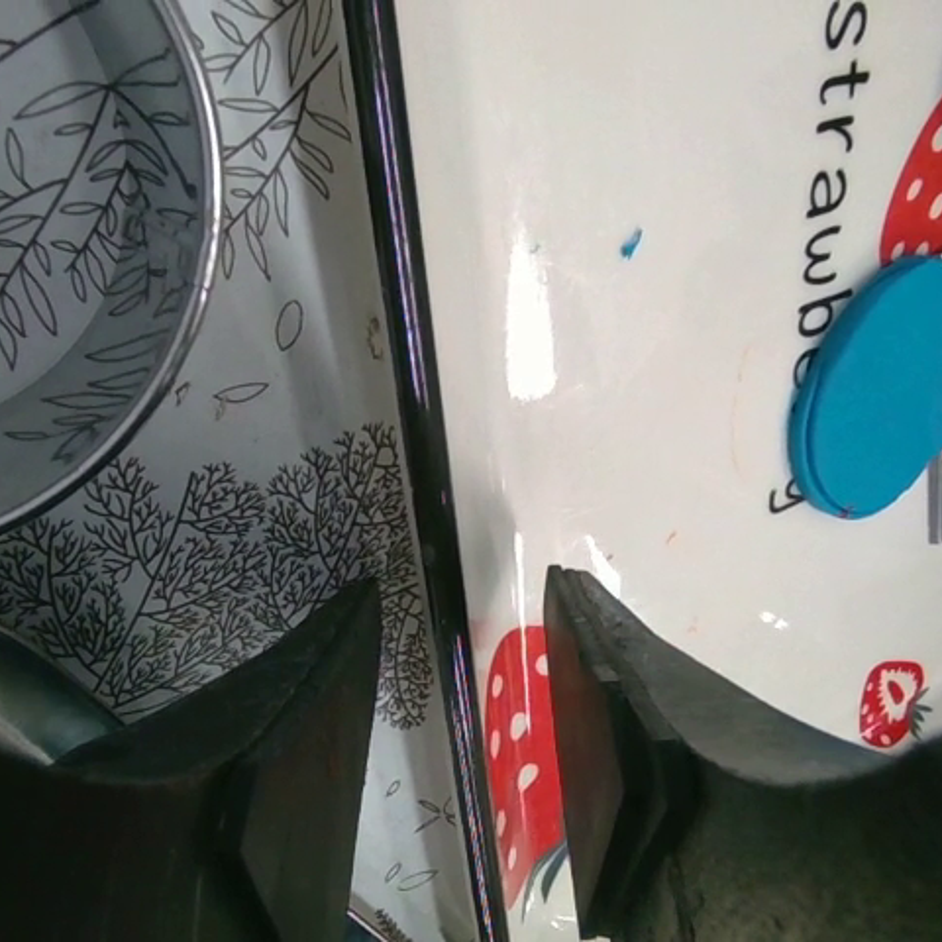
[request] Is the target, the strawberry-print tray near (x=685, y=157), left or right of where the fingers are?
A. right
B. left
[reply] A
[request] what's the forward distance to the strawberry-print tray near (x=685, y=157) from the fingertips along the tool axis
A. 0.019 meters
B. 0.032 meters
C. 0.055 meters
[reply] C
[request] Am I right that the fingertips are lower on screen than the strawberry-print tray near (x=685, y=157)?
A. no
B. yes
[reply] B
